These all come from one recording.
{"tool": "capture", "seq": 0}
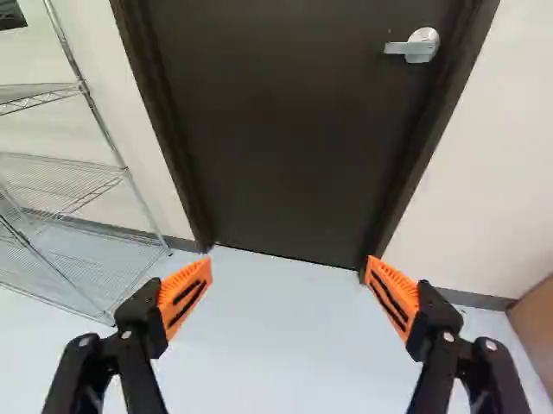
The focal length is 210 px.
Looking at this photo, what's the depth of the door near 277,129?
~31.0 inches.
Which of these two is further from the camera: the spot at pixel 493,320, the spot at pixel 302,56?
The spot at pixel 493,320.
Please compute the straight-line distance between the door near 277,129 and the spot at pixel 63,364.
~31.7 inches.
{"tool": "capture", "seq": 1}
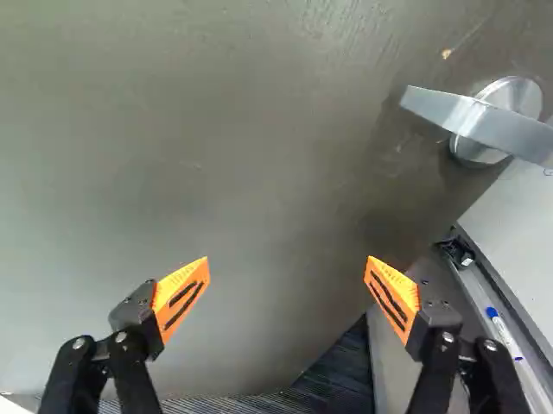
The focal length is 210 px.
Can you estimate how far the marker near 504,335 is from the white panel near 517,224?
~11.5 inches.
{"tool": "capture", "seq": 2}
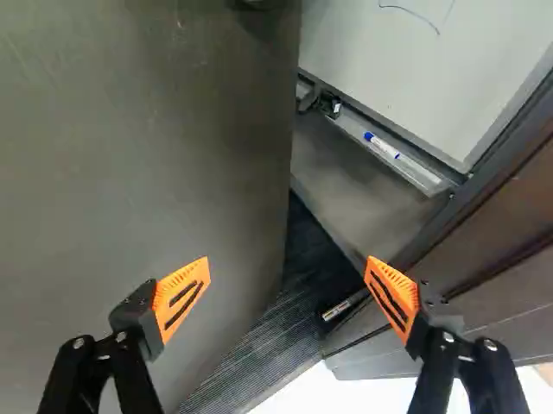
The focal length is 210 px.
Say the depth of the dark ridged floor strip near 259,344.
~34.0 inches.
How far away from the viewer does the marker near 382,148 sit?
~22.6 inches.
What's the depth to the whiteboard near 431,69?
~17.3 inches.
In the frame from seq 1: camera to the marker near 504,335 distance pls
~17.5 inches.
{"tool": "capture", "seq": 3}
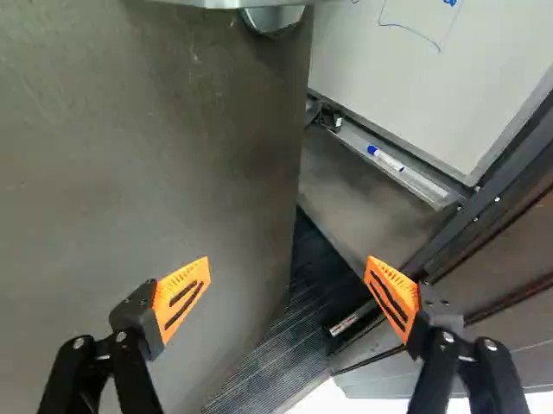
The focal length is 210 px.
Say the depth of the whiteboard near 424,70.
~17.8 inches.
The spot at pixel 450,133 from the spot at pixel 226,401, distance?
~43.1 inches.
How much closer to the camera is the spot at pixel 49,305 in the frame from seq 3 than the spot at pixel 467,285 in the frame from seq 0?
33.2 inches.
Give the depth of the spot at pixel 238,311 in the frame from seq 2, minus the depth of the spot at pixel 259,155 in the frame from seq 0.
-9.4 inches.
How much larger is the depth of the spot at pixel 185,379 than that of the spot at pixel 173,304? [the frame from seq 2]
~19.1 inches.
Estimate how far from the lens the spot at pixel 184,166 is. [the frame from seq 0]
~38.0 inches.
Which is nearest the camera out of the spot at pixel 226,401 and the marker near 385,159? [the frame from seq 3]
The marker near 385,159.
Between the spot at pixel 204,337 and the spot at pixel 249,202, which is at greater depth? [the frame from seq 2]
The spot at pixel 204,337.
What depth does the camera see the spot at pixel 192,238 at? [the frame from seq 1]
~10.6 inches.
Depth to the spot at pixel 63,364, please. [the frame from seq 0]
~3.5 inches.
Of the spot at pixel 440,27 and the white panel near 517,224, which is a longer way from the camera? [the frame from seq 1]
The white panel near 517,224.
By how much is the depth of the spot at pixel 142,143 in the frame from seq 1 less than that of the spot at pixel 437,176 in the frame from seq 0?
21.9 inches.
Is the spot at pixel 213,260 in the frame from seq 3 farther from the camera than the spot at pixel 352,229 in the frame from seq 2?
No.
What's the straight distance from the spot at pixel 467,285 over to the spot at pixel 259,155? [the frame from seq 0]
~46.9 inches.
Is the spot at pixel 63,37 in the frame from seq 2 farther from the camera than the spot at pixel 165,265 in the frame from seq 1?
No.
